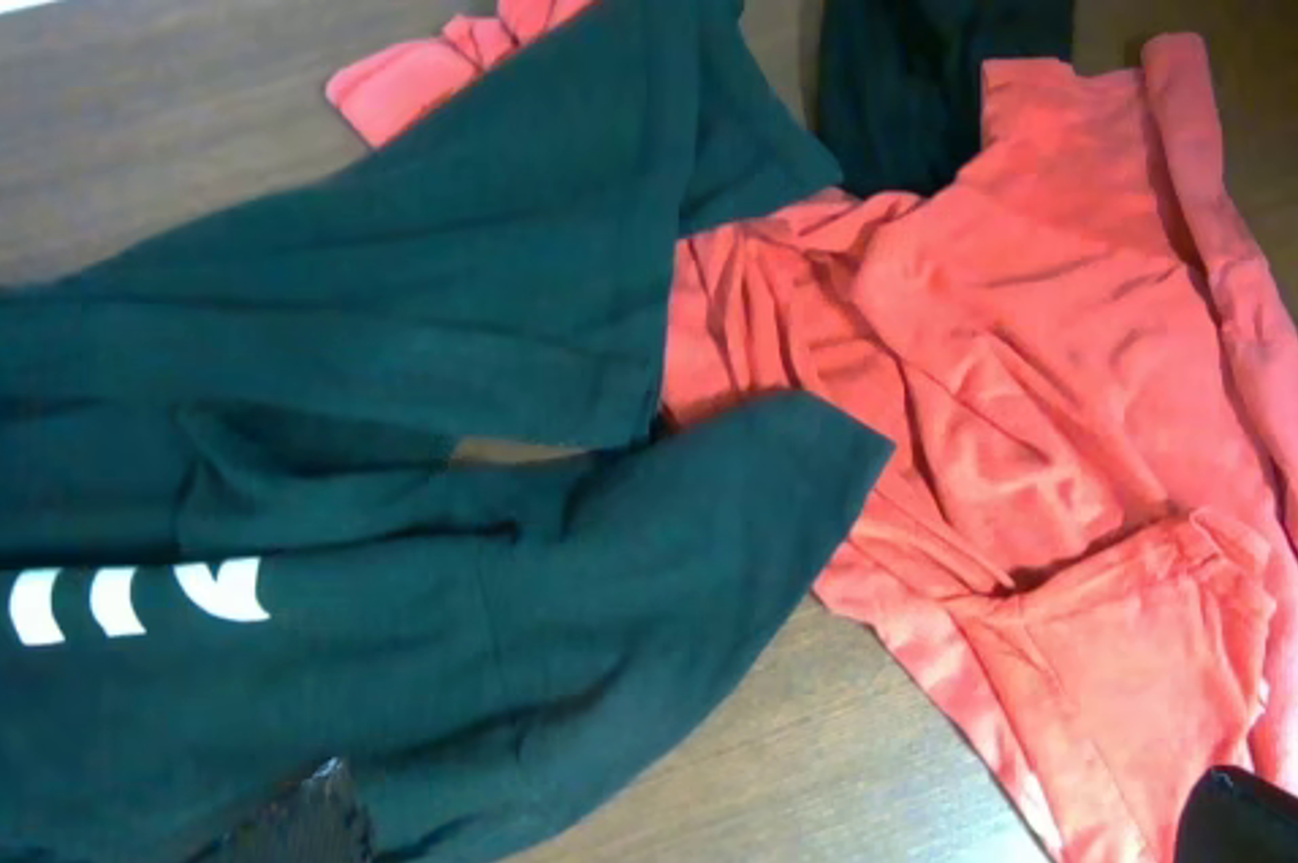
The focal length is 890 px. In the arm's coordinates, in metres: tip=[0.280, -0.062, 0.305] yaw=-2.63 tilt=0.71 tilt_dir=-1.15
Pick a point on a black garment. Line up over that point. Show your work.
Black garment: pixel (479, 628)
Spot straight below the gripper: (718, 756)
Error right in the image ≈ -0.104 m
Error up in the image ≈ 0.053 m
Image right, in the arm's axes = (cos(yaw), sin(yaw)) = (cos(-2.63), sin(-2.63)) = (-0.872, -0.490)
Image up, in the arm's axes = (-sin(yaw), cos(yaw)) = (0.490, -0.872)
Move = error right · image right + error up · image up = -0.104 · (-0.872, -0.490) + 0.053 · (0.490, -0.872) = (0.117, 0.005) m
Goal = tip + move = (0.280, -0.062) + (0.117, 0.005) = (0.397, -0.057) m
Length of the move = √(0.117² + 0.005²) = 0.117 m
Already lined up (within 0.02 m)? 0.117 ≥ 0.02, so no
